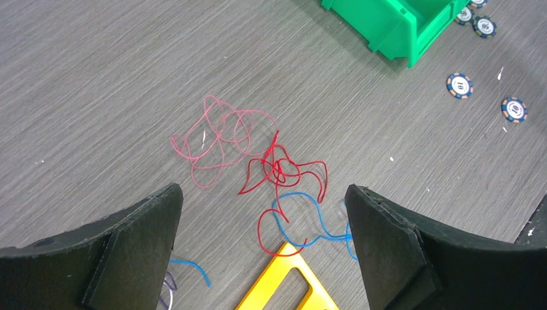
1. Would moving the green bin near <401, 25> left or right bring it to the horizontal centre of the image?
left
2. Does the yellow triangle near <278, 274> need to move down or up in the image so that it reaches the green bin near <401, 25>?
up
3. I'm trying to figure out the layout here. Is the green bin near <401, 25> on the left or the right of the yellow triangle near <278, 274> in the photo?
right
